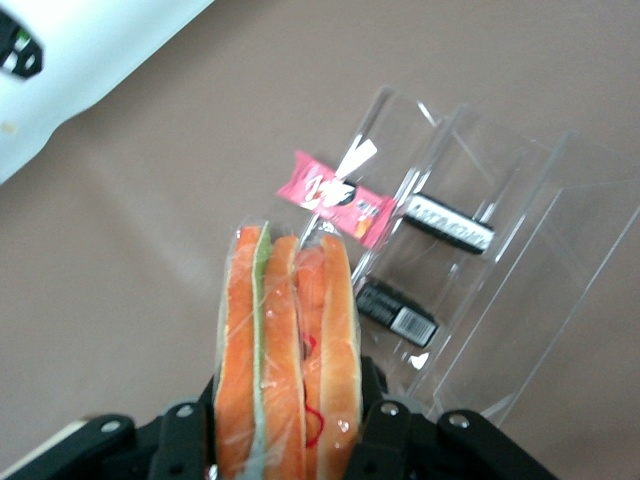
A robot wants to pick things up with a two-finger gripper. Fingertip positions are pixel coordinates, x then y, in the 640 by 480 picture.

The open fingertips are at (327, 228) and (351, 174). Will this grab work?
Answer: Yes

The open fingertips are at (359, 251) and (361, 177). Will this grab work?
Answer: Yes

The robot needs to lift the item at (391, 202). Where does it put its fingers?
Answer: [[326, 229], [354, 173]]

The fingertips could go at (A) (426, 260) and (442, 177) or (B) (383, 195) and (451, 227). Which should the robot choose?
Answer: A

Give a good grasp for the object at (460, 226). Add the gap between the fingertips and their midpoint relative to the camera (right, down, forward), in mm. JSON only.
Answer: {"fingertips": [[429, 248], [454, 198]], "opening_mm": 50, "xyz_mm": [106, -15, 348]}

